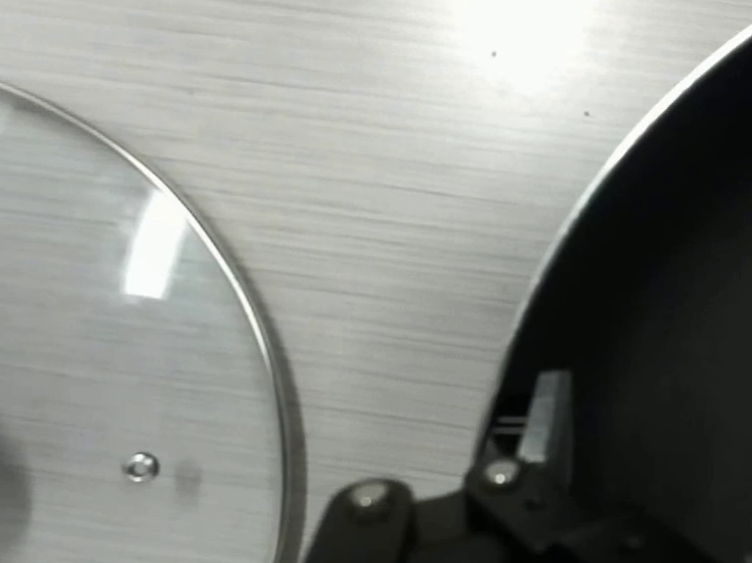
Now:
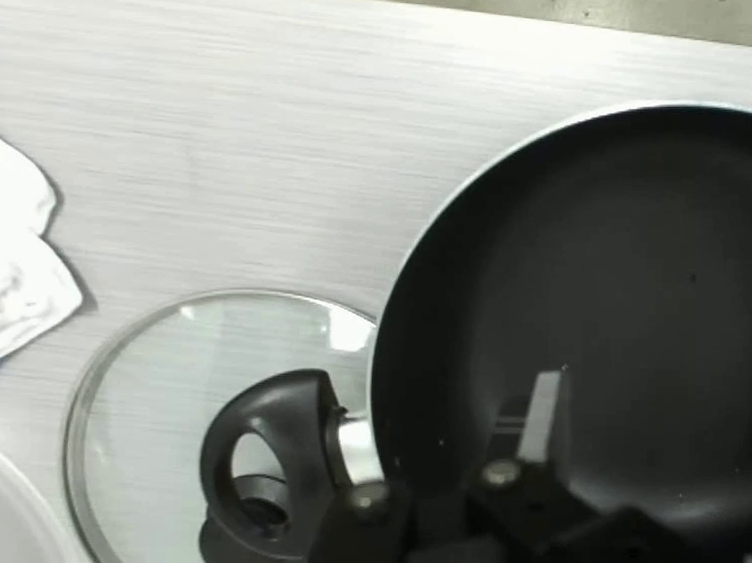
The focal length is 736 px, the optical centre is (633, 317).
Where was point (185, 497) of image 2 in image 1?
out of view
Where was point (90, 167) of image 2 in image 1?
out of view
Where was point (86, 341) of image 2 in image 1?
out of view
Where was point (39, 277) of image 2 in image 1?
out of view
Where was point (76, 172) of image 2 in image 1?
out of view
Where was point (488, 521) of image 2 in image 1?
on the gripper
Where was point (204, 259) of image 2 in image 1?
out of view
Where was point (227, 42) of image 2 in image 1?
out of view
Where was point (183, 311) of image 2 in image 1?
out of view
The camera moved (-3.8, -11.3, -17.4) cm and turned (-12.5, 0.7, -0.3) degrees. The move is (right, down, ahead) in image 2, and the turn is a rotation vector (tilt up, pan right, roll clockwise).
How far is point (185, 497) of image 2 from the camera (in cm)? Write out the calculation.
Same point in image 1: out of view, so can't triangulate
Estimated depth ~ 43.8 cm
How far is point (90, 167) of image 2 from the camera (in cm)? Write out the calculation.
Same point in image 1: out of view, so can't triangulate
Estimated depth ~ 38.4 cm
